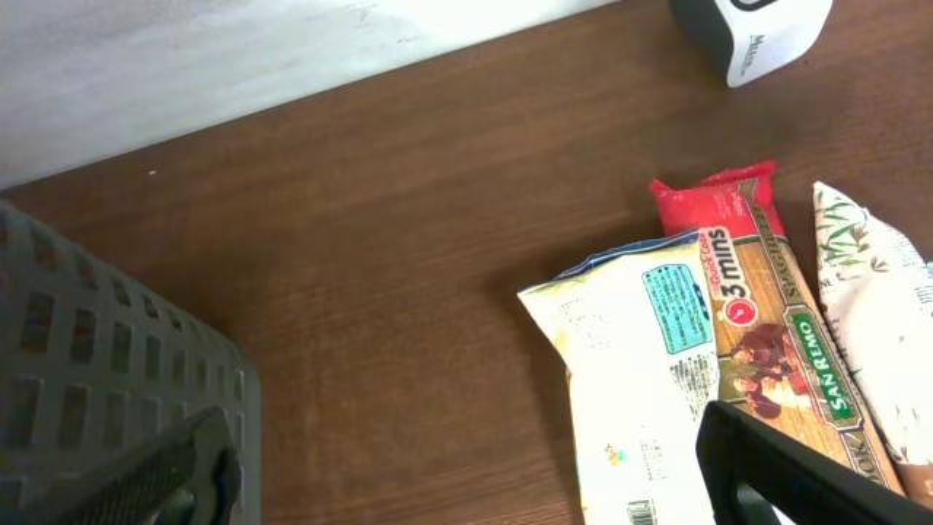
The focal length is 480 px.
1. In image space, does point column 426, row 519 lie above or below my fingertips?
In the 2D image, point column 426, row 519 is below the fingertips.
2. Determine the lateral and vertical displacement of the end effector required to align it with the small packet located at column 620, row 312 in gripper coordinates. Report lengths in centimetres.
Move 10.5 cm to the right and 10.2 cm down.
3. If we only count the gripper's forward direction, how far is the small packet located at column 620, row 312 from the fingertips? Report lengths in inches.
Estimated 8.2 in.
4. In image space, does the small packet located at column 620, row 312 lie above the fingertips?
Yes.
